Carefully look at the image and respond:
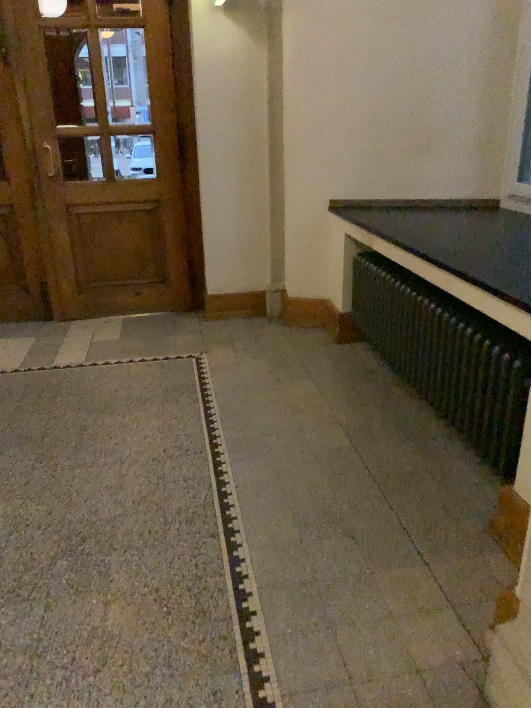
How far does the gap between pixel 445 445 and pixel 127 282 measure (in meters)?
2.96

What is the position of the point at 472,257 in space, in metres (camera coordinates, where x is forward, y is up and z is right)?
(3.70, 0.56, 1.32)

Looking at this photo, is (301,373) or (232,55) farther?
(232,55)

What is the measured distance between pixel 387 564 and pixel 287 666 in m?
0.54

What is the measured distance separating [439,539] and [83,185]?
3.57 meters

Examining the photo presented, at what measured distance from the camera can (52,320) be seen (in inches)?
185

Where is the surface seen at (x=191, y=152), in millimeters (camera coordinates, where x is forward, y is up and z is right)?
(4531, 1501, -568)

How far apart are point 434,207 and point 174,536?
9.30 ft

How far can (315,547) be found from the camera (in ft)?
7.04

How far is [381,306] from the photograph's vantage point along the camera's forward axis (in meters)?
3.42

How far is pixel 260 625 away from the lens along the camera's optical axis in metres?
1.83

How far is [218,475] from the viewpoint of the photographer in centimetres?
260

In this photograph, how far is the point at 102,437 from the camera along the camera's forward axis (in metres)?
2.94

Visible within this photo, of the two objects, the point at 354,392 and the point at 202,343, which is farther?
the point at 202,343

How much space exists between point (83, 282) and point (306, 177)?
1947mm

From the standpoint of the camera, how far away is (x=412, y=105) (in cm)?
378

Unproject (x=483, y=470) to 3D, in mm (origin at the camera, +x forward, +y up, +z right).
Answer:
(2533, -536, 950)

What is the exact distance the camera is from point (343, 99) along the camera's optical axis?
3.88 meters

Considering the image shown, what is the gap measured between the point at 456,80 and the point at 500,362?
2.31 m

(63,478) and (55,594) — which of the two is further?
(63,478)

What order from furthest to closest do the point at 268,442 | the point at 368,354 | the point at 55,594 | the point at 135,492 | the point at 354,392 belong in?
the point at 368,354, the point at 354,392, the point at 268,442, the point at 135,492, the point at 55,594

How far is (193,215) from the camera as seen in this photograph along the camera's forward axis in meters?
4.71

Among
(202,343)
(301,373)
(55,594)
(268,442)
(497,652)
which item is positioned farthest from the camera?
(202,343)
